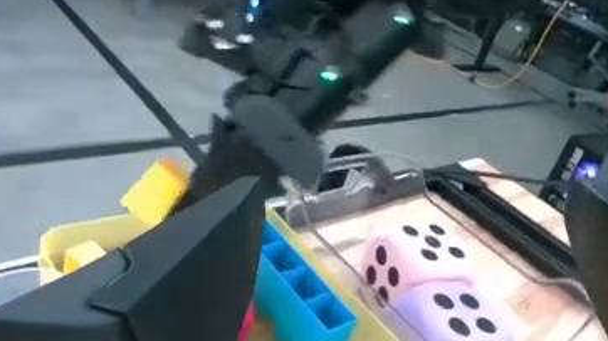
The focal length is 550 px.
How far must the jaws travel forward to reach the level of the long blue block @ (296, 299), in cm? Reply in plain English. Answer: In the gripper's forward direction, the gap from the tips to the long blue block @ (296, 299) measures 24.4 centimeters.
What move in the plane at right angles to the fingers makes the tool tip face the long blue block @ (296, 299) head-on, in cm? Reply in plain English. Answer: Centering the claw on the long blue block @ (296, 299) means moving it 6.9 centimeters to the left and 22.1 centimeters down.
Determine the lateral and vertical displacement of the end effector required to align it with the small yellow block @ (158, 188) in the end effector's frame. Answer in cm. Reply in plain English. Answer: In the tool frame, pointing the fingers straight at the small yellow block @ (158, 188) calls for a shift of 15.5 centimeters to the left and 11.8 centimeters down.
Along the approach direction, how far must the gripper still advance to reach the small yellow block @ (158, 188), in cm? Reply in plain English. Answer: The axial distance from the jaws to the small yellow block @ (158, 188) is 22.8 centimeters.
